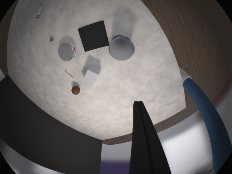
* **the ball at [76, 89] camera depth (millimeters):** 395
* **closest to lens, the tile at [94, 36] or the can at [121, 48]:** can
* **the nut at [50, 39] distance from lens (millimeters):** 255
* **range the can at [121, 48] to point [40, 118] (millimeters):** 1008
